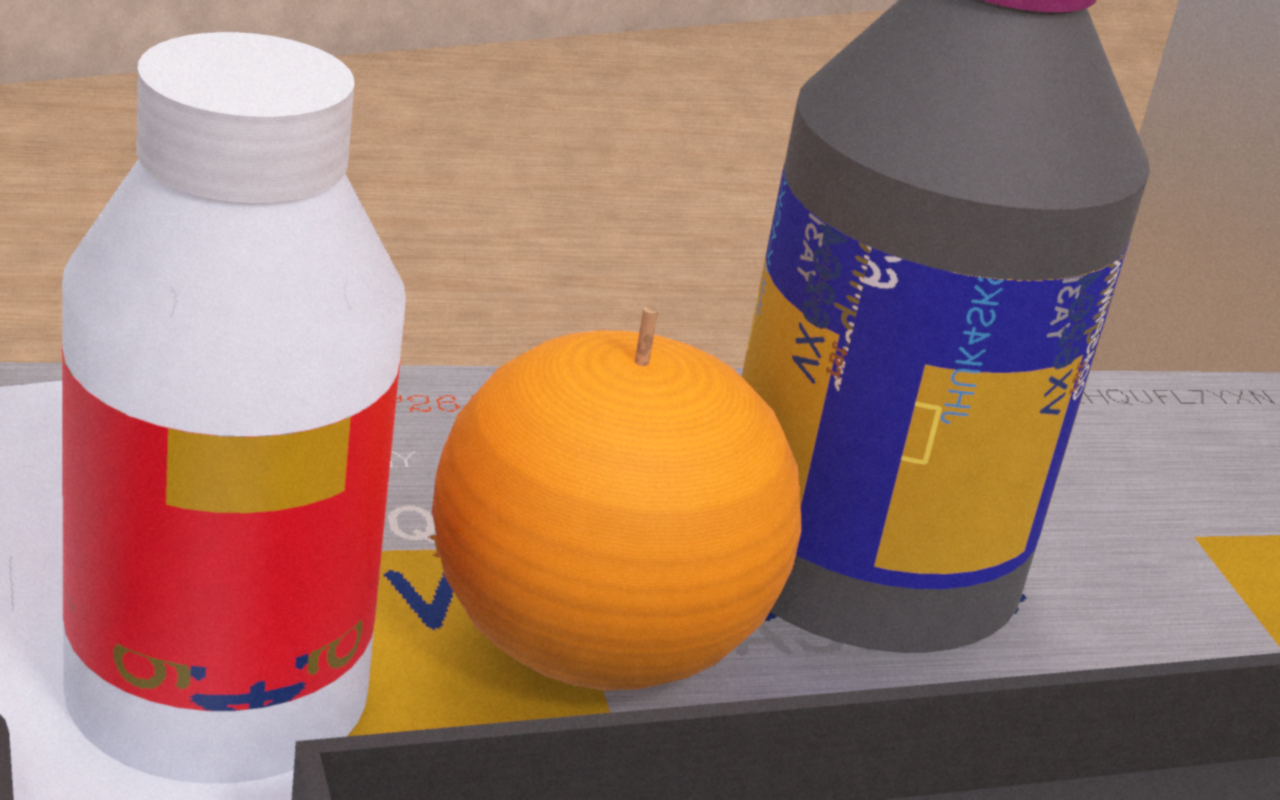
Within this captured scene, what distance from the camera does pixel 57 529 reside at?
36.7 centimetres

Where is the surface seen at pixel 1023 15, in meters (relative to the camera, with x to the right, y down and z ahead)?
(0.063, -0.063, 0.328)

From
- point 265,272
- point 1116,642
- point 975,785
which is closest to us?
point 265,272

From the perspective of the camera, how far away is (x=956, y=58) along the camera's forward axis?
0.33m

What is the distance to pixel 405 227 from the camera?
2.55m

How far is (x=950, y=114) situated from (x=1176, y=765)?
12.2cm

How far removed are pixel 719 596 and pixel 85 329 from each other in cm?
10.9

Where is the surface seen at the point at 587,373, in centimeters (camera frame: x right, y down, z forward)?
(-0.9, -0.4, 32.9)

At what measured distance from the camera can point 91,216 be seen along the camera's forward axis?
8.043 feet

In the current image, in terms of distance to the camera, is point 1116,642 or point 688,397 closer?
point 688,397

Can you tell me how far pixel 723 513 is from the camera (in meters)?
0.32

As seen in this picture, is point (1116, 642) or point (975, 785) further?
point (1116, 642)

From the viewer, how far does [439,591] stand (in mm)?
368

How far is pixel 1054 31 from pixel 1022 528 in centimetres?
9.4

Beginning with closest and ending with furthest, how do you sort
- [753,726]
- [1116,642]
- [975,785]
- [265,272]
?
1. [265,272]
2. [753,726]
3. [975,785]
4. [1116,642]

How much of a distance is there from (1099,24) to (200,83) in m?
3.57

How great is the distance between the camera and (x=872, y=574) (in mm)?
364

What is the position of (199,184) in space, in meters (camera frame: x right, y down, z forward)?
(-0.061, -0.030, 0.274)

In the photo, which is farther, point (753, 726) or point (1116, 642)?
point (1116, 642)

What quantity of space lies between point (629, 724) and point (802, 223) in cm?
9.6

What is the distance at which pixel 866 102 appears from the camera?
1.098 feet

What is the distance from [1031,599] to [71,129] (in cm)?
244.3

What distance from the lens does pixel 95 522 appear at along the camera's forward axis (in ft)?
0.97
